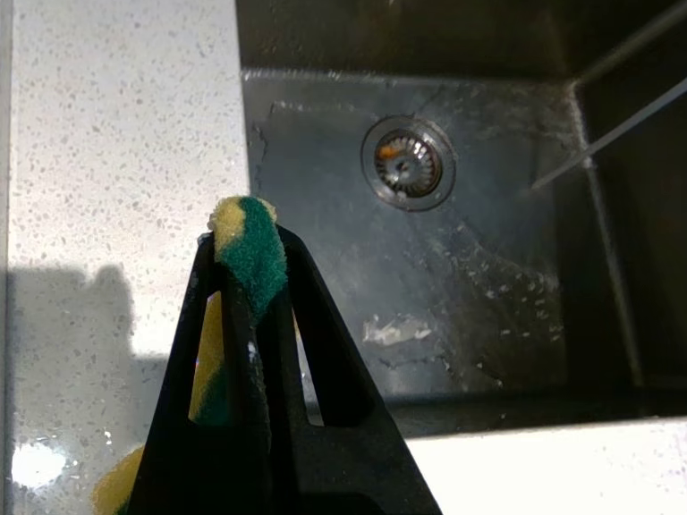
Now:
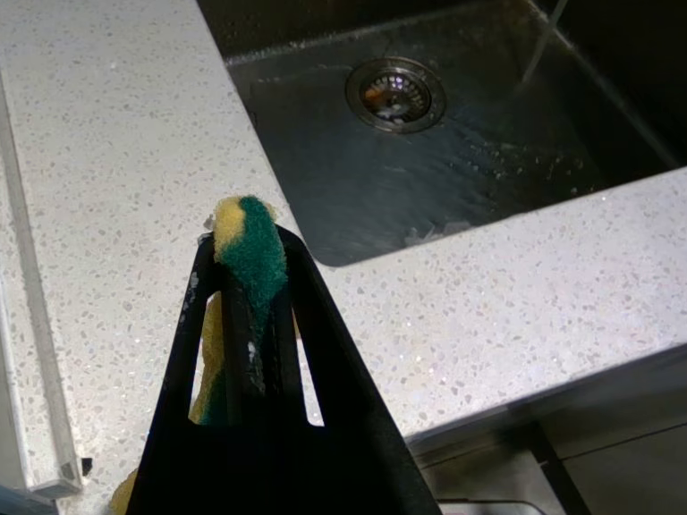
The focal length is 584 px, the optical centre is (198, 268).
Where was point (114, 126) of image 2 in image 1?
[115, 218]
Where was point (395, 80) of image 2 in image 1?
[414, 145]
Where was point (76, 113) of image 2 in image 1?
[78, 189]
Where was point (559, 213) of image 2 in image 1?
[500, 438]
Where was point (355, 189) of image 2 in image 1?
[336, 256]
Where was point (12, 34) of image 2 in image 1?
[31, 61]
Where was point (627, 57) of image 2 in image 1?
[632, 209]
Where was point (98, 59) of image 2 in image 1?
[118, 124]
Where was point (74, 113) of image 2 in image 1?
[76, 190]
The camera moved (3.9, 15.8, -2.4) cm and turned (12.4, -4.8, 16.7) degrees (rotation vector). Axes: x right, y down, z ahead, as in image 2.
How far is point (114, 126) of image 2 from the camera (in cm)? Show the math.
Match in image 1: (115, 218)
Lens distortion: small
Corrected for the turn = (115, 218) rotated by (-12.4, 4.8, -16.7) degrees = (171, 362)
Parallax in y = 362 - 126 = 236 px
Pixels from centre = 362 - 268 = 94 px
Depth = (focal length * move down - pixels from centre * move ahead) / parallax = (584 * 15.8 - 94 * (-2.4)) / 236 = (9227.2 - (-225.6)) / 236 = 9452.8 / 236 = 40.1 cm
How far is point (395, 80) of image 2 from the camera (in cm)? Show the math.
Match in image 1: (414, 145)
Lens distortion: small
Corrected for the turn = (414, 145) rotated by (-12.4, 4.8, -16.7) degrees = (436, 206)
Parallax in y = 206 - 80 = 126 px
Pixels from centre = 206 - 268 = -62 px
Depth = (focal length * move down - pixels from centre * move ahead) / parallax = (584 * 15.8 - (-62) * (-2.4)) / 126 = (9227.2 - 148.8) / 126 = 9078.4 / 126 = 72.1 cm
